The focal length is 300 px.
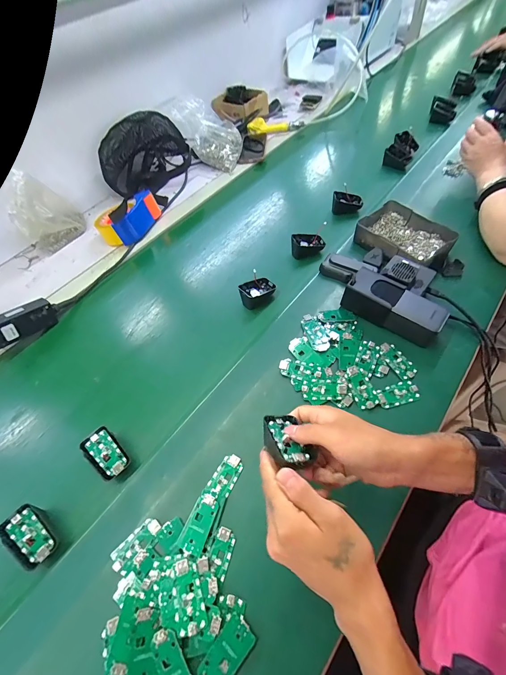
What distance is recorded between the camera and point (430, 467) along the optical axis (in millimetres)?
289

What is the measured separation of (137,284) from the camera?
0.795m

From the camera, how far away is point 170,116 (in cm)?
81.3

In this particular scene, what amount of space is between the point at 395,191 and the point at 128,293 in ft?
2.395

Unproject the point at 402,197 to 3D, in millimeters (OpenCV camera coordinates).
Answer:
(383, -359, 776)

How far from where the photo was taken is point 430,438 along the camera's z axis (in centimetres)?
30.6

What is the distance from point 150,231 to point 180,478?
1.972ft

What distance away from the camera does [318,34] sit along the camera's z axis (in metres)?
1.141

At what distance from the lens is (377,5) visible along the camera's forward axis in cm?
116.1

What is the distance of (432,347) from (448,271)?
0.184m

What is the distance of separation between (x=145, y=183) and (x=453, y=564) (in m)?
1.053

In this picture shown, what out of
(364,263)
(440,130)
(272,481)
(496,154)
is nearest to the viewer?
(272,481)

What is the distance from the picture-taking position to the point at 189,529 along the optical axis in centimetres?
37.2

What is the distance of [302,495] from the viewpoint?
0.273 meters

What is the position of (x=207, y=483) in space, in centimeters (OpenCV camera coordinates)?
(-6.1, 19.4, 40.5)

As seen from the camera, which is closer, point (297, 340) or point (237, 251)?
point (297, 340)

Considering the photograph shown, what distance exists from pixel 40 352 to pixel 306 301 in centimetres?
57.8

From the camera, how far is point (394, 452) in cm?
28.8

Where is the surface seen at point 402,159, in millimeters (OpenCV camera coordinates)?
(388, -461, 787)

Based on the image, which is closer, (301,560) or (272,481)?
(301,560)

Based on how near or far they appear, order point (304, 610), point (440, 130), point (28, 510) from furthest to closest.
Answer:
point (440, 130) > point (28, 510) > point (304, 610)

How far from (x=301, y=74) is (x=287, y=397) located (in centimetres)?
137.0

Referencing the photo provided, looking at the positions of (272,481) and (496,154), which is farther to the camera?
(496,154)
